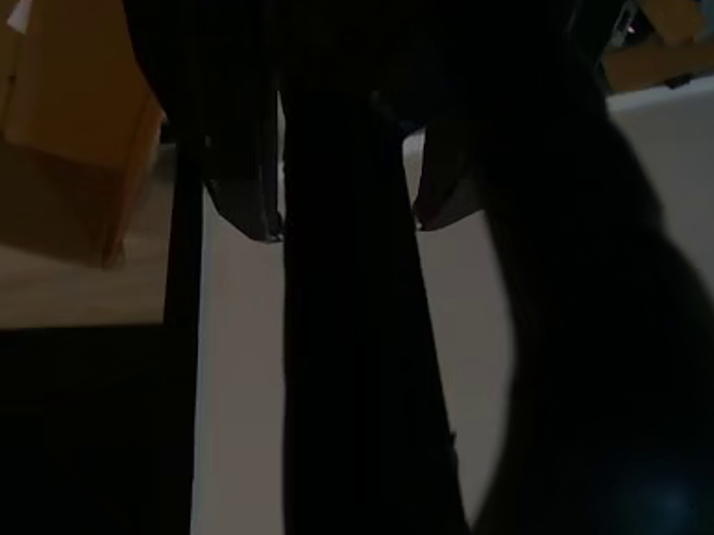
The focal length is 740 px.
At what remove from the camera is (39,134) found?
51.2cm

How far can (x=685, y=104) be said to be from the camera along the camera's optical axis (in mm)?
497

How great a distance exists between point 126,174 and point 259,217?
1.455 ft

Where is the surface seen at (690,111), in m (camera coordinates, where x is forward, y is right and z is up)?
(0.491, 0.212, 0.098)

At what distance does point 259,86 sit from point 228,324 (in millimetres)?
365

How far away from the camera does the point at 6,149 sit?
50.3cm

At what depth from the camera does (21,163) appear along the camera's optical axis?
50.1 centimetres

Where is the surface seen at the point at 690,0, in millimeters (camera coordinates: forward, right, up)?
(466, 200, 159)

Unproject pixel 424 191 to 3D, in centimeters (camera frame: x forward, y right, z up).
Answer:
(8.1, 0.7, 0.8)

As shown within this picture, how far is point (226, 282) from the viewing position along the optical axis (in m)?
0.453

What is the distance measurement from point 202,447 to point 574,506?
1.119 ft

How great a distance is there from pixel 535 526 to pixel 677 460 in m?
0.011

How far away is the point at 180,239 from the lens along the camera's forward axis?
476 mm

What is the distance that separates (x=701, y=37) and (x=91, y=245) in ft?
1.363

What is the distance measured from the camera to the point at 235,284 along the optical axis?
1.478 feet

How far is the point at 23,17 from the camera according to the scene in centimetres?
45.9

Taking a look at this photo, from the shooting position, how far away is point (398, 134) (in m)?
0.069
